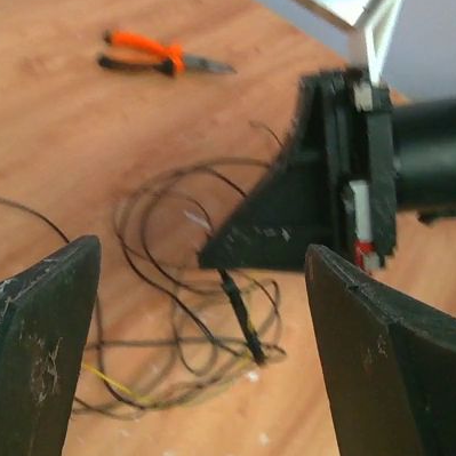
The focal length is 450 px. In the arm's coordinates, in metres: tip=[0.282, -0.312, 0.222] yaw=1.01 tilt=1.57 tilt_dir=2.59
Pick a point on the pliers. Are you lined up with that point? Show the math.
Pliers: pixel (170, 62)
Spot straight below the gripper: (147, 410)
Gap right in the image ≈ -0.014 m (as if seen from straight overhead; perspective puts the point's pixel right of the landing spot)
Gap up in the image ≈ 0.364 m
Image right, in the arm's axes = (cos(yaw), sin(yaw)) = (cos(1.01), sin(1.01)) = (0.532, 0.847)
Image up, in the arm's axes = (-sin(yaw), cos(yaw)) = (-0.847, 0.532)
Move = gap right × image right + gap up × image up = -0.014 × (0.532, 0.847) + 0.364 × (-0.847, 0.532) = (-0.316, 0.182) m
Goal = tip + move = (0.282, -0.312) + (-0.316, 0.182) = (-0.034, -0.130) m
Length of the move = √((-0.316)² + 0.182²) = 0.365 m
Lined up (within 0.02 m)? 0.365 ≥ 0.02, so no
